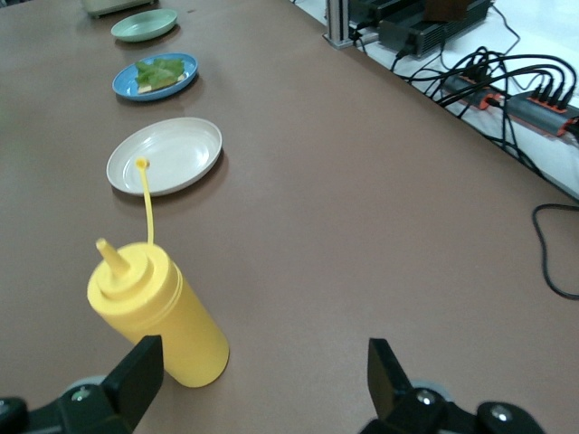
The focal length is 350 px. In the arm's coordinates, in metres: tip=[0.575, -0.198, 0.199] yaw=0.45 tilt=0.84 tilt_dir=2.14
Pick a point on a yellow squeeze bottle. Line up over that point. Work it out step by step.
Yellow squeeze bottle: pixel (139, 291)
Spot straight below the gripper: (310, 429)
Error right in the image ≈ -0.098 m
Error up in the image ≈ 0.059 m
Image right, in the arm's axes = (cos(yaw), sin(yaw)) = (cos(0.45), sin(0.45)) = (0.900, 0.435)
Image up, in the arm's axes = (-sin(yaw), cos(yaw)) = (-0.435, 0.900)
Move = error right × image right + error up × image up = -0.098 × (0.900, 0.435) + 0.059 × (-0.435, 0.900) = (-0.114, 0.010) m
New position = tip + move = (0.575, -0.198) + (-0.114, 0.010) = (0.461, -0.188) m
Distance to move = √((-0.114)² + 0.010²) = 0.114 m
Lined up already (within 0.02 m)? 0.114 ≥ 0.02, so no
